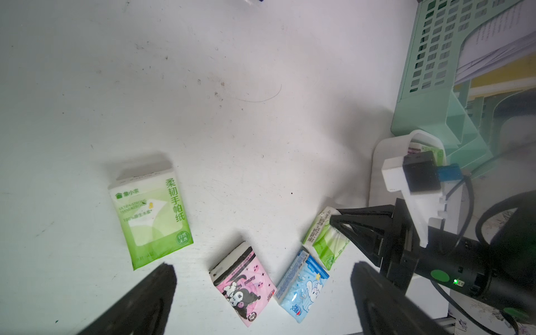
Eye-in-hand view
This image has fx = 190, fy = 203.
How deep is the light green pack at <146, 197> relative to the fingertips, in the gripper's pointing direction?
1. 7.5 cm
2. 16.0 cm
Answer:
1. 7.5 cm
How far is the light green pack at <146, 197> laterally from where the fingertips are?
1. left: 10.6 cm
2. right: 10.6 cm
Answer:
1. left: 10.6 cm
